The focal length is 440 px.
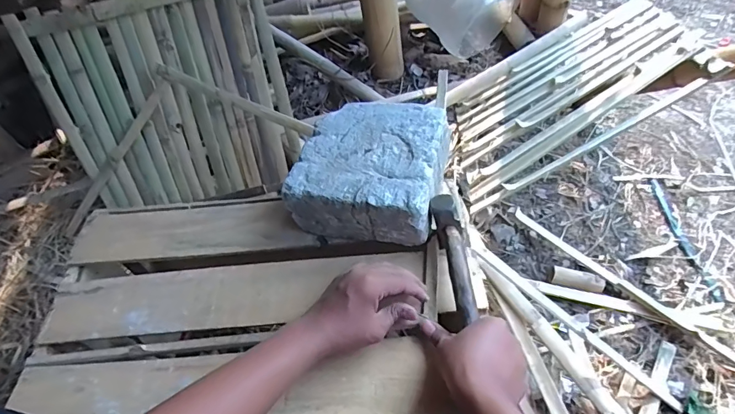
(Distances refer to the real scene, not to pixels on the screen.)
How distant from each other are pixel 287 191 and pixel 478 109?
29.86 inches

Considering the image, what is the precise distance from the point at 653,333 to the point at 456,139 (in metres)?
0.623

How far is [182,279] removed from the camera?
2.007 feet

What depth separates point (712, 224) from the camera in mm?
966

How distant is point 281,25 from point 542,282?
3.317ft

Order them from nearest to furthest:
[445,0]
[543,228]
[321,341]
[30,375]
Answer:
[321,341]
[30,375]
[543,228]
[445,0]

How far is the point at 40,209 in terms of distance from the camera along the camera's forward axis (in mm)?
1051

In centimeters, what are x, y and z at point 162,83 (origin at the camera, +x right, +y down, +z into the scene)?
(-42.3, -25.4, 89.8)

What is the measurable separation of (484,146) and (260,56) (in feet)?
1.824

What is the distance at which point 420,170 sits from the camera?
55.8 cm

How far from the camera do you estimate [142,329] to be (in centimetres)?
56.9

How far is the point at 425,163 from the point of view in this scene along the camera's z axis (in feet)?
1.860

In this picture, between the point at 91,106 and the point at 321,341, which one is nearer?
the point at 321,341

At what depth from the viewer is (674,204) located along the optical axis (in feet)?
3.280

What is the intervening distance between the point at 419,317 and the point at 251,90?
2.170 feet

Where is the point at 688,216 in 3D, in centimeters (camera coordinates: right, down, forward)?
(72.2, 2.0, 97.9)

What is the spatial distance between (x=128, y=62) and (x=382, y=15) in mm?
630

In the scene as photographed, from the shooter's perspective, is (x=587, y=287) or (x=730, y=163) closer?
(x=587, y=287)

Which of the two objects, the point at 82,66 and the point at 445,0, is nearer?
the point at 82,66

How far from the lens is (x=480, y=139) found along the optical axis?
1.080m

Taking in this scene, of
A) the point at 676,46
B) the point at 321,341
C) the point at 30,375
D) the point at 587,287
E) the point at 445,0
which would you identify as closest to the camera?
the point at 321,341

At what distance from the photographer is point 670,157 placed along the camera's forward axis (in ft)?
3.544

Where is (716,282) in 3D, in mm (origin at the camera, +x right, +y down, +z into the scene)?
(709, 154, 884)
